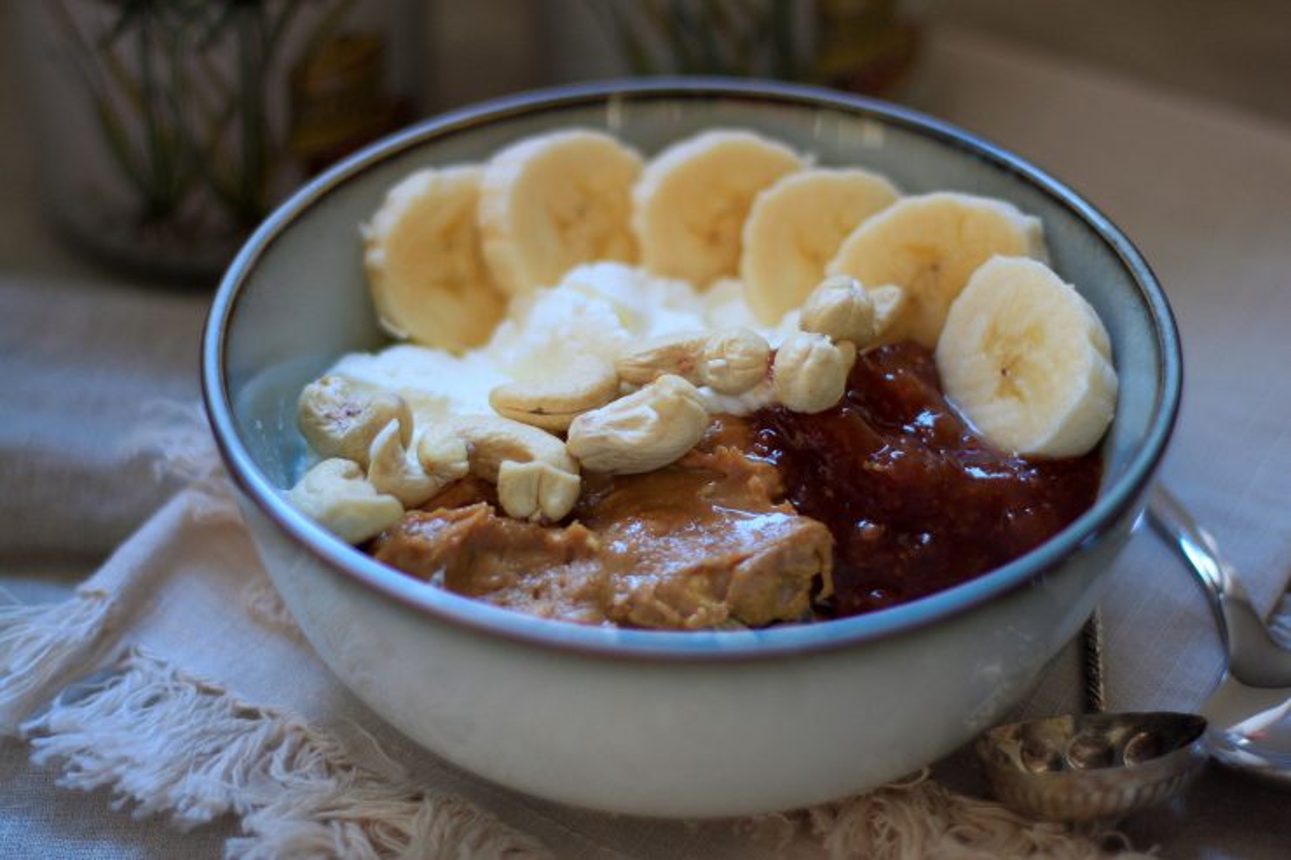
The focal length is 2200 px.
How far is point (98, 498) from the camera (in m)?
0.403
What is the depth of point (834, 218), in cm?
40.3
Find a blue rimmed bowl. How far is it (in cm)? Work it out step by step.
Pixel: (670, 681)
Edge pixels: (224, 457), (1117, 548)
Span in pixels = sqrt((1117 - 224)^2 + (548 - 457)^2) = 898 px
Real span: about 12.9 cm
Depth = focal length * real span / span in pixels = 2200 * 12.9 / 898 = 31.6 cm
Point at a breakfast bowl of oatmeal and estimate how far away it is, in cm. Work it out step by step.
Pixel: (691, 436)
Edge pixels: (217, 430), (1166, 436)
Span in pixels = sqrt((1166 - 217)^2 + (436 - 430)^2) = 949 px
Real span: about 15.1 cm
Depth = focal length * real span / span in pixels = 2200 * 15.1 / 949 = 35.0 cm
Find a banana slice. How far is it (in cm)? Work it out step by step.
Pixel: (934, 252)
Edge pixels: (829, 273), (1037, 218)
Span in pixels = sqrt((1037 - 829)^2 + (273 - 218)^2) = 215 px
Real span: about 3.7 cm
Depth = focal length * real span / span in pixels = 2200 * 3.7 / 215 = 37.9 cm
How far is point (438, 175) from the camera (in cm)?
40.8
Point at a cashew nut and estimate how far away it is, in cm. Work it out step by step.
Pixel: (700, 360)
Edge pixels: (618, 360), (770, 354)
Span in pixels = sqrt((770 - 618)^2 + (360 - 354)^2) = 152 px
Real span: about 2.5 cm
Depth = focal length * real span / span in pixels = 2200 * 2.5 / 152 = 36.2 cm
